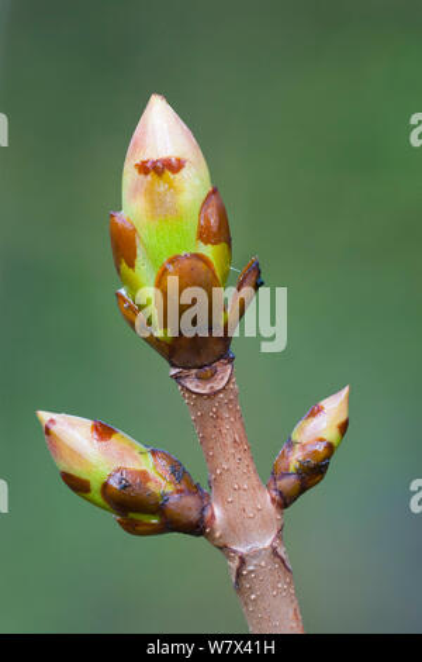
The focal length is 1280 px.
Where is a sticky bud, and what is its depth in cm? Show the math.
Location: (172, 238)
Edge pixels: (155, 95), (189, 365)
Apparent size = √((189 − 155)² + (365 − 95)²) = 272 px
Actual size ≈ 3.1 cm
Depth = focal length × actual size / apparent size = 1280 × 3.1 / 272 = 14.6 cm
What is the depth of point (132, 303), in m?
0.154
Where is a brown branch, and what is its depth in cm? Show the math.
Location: (241, 503)
Edge pixels: (201, 371), (277, 630)
Apparent size = √((277 − 201)² + (630 − 371)²) = 270 px
Actual size ≈ 3.3 cm
Depth = focal length × actual size / apparent size = 1280 × 3.3 / 270 = 15.6 cm
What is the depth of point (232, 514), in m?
0.155
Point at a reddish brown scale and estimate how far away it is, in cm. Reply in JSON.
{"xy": [187, 279], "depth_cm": 14.6}
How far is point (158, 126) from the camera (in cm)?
14.9
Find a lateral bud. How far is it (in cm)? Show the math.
Location: (124, 476)
Edge pixels: (37, 413), (203, 524)
Apparent size = √((203 − 37)² + (524 − 413)²) = 200 px
Actual size ≈ 2.4 cm
Depth = focal length × actual size / apparent size = 1280 × 2.4 / 200 = 15.4 cm
